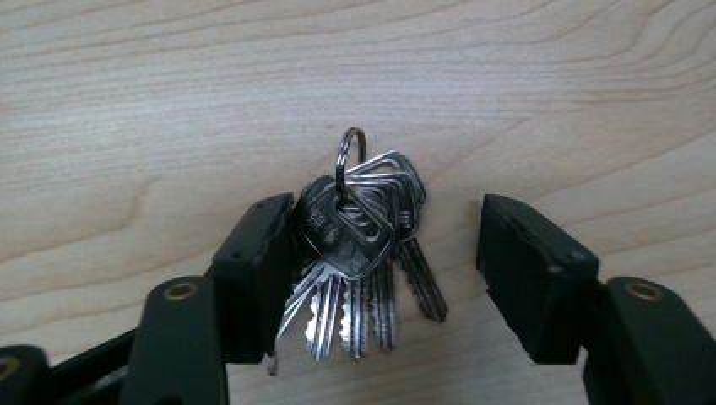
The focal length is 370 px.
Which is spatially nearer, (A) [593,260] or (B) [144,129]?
(A) [593,260]

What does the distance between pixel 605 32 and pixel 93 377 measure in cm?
14.7

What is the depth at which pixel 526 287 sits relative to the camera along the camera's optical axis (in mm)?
73

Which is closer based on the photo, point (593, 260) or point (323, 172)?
point (593, 260)

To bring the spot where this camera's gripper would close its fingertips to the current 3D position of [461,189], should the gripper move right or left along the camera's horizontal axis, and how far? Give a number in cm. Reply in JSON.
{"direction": "right", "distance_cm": 2.2}

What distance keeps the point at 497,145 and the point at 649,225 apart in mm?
51

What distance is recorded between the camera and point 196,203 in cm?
10.7

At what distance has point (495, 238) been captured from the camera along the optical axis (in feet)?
0.273

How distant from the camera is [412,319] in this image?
109 millimetres

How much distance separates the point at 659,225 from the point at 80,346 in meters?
0.176

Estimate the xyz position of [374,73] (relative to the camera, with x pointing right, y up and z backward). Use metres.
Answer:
(0.005, 0.037, -0.106)

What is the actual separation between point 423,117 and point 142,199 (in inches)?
3.36

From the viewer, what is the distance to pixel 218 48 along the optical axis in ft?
0.345

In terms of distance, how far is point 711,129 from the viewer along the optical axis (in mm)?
107

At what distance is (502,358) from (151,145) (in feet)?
0.398

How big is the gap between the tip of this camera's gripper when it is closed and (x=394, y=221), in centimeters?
0.7

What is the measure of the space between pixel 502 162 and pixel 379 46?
4.9cm

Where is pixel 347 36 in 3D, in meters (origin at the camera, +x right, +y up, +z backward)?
(-0.003, 0.048, -0.105)

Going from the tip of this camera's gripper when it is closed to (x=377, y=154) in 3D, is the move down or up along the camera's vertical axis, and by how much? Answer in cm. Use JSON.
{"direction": "up", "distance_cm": 2.0}

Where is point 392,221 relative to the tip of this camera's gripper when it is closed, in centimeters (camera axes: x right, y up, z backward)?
(0.1, 0.1, 0.7)

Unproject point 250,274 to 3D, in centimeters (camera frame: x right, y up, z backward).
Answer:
(-1.9, -1.3, -6.5)

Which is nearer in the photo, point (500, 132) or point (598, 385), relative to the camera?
point (598, 385)

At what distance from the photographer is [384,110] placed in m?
0.106

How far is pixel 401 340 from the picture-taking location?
10.9cm

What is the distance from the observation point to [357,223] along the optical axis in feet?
0.343
